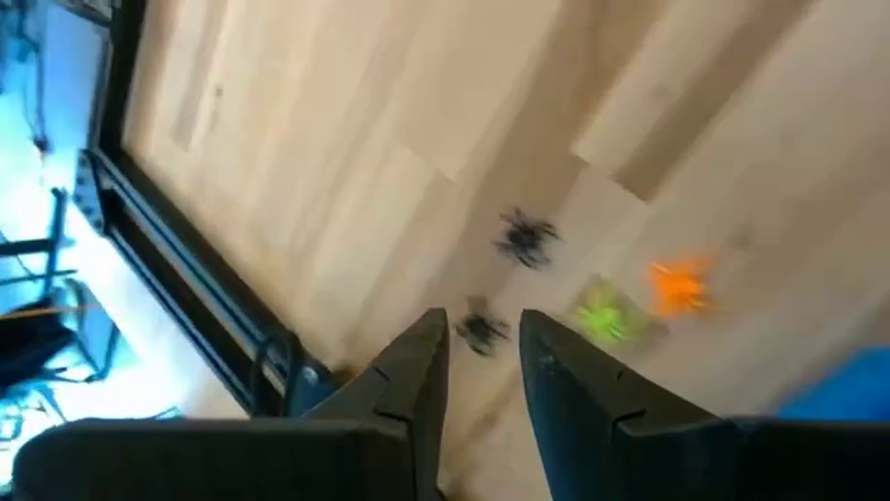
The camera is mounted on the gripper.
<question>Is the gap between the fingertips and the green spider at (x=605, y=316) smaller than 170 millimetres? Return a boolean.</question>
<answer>true</answer>
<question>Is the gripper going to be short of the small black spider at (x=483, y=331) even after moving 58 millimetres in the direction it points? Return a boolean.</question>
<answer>true</answer>
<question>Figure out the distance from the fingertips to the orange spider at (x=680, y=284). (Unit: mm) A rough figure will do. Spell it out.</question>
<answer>one hundred thirty millimetres</answer>
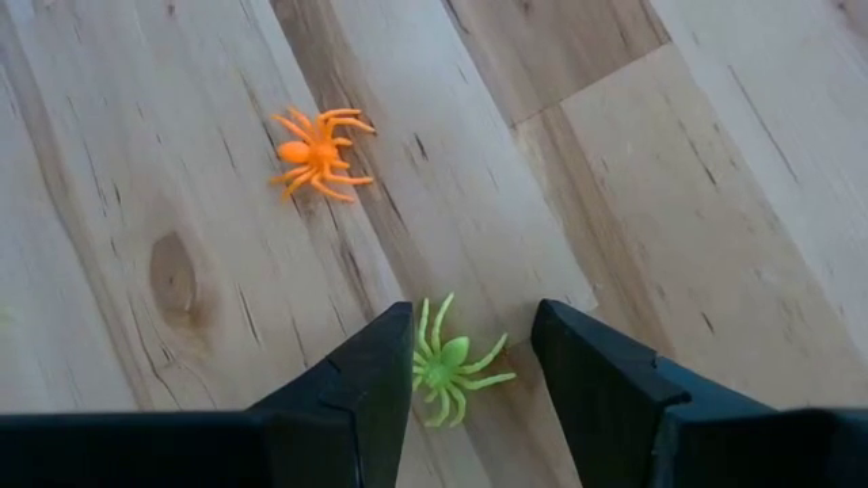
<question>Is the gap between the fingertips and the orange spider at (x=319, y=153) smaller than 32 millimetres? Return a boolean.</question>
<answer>false</answer>
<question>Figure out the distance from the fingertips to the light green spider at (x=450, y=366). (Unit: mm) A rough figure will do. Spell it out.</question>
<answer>nineteen millimetres</answer>
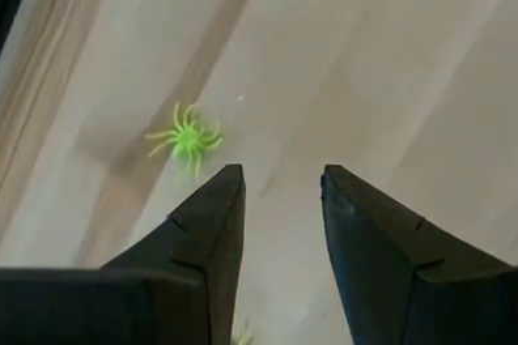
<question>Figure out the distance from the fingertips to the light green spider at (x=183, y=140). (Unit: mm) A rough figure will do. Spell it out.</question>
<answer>eighty-eight millimetres</answer>
